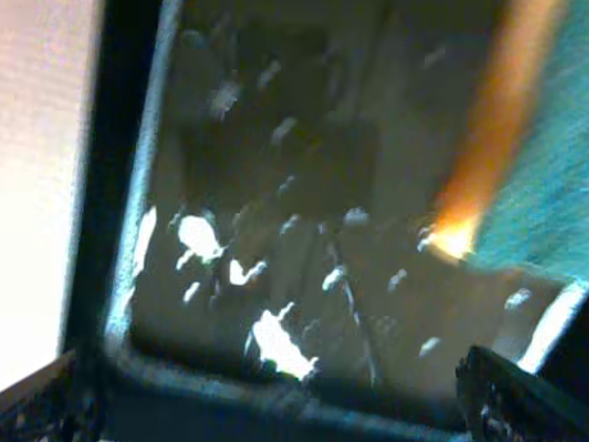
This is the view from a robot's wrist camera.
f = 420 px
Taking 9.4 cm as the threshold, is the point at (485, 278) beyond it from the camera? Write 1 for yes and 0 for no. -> 1
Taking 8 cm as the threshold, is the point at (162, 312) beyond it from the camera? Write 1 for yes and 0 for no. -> 1
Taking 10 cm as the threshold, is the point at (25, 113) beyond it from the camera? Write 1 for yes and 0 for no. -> 1
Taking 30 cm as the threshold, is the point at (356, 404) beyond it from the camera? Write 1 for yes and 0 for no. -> 0
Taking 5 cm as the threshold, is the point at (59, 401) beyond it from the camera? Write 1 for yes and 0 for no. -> 1
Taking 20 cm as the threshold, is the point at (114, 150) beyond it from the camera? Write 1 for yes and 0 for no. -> 0
